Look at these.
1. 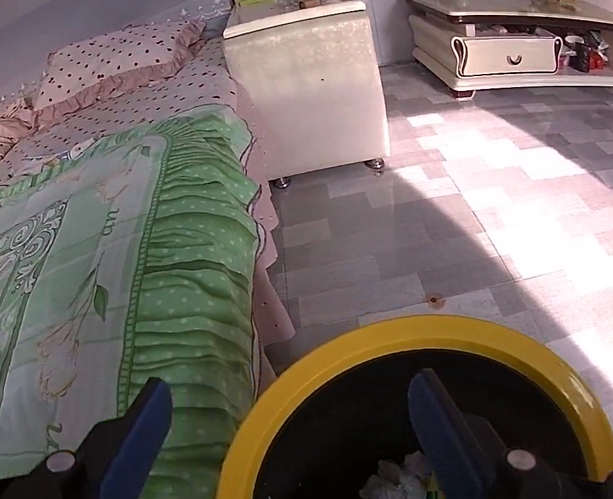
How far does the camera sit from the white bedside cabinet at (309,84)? about 118.3 cm
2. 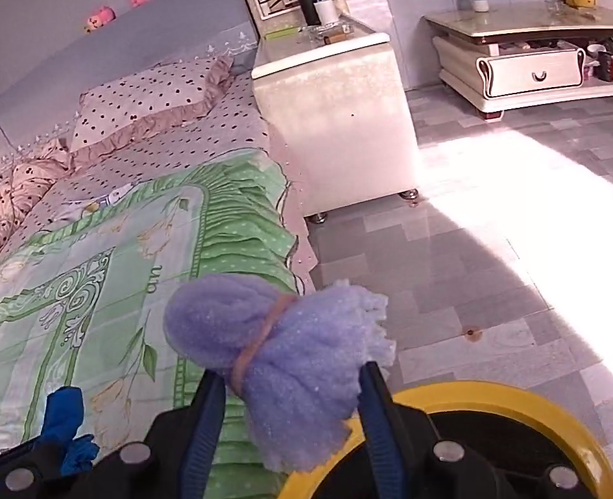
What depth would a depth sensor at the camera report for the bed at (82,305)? about 64.3 cm
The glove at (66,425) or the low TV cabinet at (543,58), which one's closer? the glove
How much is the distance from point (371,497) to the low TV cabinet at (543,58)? about 199.1 cm
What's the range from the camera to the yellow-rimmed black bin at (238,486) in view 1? about 22.8 cm
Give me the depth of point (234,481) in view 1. about 23.0 cm
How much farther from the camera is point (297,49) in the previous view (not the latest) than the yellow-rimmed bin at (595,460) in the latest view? 91.0 cm
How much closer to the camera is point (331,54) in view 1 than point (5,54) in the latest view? 74.1 cm
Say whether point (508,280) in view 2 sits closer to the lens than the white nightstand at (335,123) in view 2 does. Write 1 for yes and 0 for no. 1
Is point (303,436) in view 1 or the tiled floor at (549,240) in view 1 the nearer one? point (303,436) in view 1
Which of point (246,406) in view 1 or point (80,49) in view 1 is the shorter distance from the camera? point (246,406) in view 1
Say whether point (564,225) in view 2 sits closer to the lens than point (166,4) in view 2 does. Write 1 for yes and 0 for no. 1
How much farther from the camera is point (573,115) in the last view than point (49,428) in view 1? 129.9 cm
